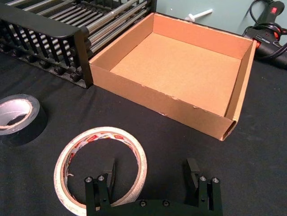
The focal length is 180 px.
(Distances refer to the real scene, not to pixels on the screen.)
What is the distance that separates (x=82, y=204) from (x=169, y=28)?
341 millimetres

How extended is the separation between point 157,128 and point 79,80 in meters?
0.140

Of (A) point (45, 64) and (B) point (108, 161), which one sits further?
(A) point (45, 64)

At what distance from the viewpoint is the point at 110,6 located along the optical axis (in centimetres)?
41.0

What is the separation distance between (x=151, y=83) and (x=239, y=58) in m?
0.184

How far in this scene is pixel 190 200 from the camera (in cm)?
17.0

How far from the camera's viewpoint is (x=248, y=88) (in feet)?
0.906

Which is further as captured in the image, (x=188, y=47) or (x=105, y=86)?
(x=188, y=47)

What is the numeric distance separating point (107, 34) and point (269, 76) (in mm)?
280

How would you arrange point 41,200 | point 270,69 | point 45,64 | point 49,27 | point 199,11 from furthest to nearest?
point 199,11, point 270,69, point 45,64, point 49,27, point 41,200

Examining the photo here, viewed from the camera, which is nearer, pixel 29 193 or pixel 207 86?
pixel 29 193

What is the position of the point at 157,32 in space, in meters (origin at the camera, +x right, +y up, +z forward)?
(0.027, 0.167, 0.378)

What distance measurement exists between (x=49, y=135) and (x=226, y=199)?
0.205m

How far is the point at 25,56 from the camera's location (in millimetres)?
299

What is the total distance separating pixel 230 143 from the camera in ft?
0.695

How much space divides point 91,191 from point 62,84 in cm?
17.9

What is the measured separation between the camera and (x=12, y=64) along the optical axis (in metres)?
0.292

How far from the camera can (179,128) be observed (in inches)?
8.78

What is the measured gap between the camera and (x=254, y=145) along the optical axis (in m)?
0.211

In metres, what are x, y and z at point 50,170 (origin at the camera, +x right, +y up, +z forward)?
(-0.098, -0.062, 0.182)

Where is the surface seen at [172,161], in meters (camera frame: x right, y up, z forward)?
(0.031, -0.056, 0.194)

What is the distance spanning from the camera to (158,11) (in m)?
0.469

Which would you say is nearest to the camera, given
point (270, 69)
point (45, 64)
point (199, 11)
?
point (45, 64)
